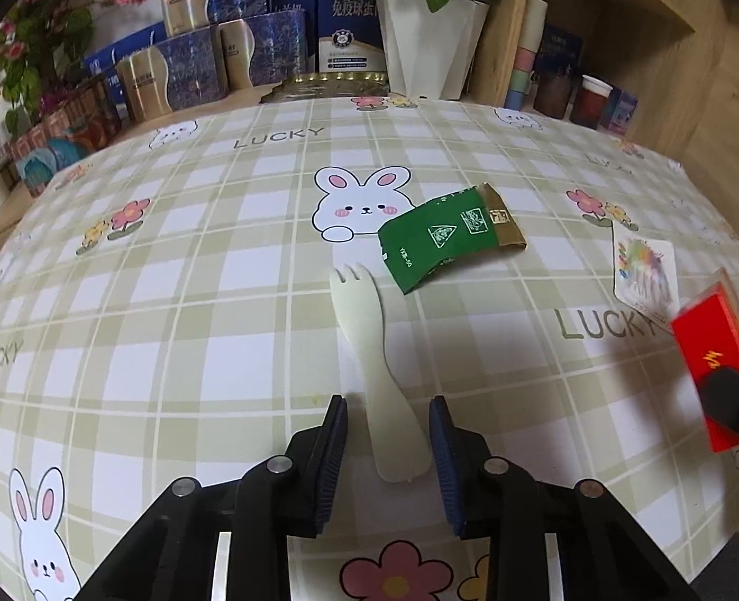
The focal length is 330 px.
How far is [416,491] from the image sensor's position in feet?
0.359

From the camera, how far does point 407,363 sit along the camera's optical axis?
0.144 meters

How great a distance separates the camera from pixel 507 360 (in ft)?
0.477

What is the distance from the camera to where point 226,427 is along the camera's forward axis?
12.3 centimetres

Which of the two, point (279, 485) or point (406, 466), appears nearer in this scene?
point (279, 485)

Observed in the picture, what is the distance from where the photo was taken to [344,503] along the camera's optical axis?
10.6 centimetres

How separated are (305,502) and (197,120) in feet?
1.520

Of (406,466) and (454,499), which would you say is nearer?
(454,499)

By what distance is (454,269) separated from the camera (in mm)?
181

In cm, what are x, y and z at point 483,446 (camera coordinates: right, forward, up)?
(3.3, 8.5, -4.3)

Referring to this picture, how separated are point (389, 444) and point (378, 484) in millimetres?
17

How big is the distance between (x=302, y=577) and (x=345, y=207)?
21.0cm

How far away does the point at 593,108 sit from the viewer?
446mm

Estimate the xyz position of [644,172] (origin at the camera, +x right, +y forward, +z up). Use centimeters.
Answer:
(41.9, 33.9, 20.9)

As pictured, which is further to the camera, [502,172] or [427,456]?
[502,172]

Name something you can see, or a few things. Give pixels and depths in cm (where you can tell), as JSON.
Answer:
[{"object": "pale plastic fork", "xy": [373, 349], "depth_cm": 14.8}, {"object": "box", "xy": [717, 349]}, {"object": "checked tablecloth", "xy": [177, 312], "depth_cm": 16.0}]

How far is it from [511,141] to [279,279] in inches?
11.86

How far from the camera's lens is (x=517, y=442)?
0.120m
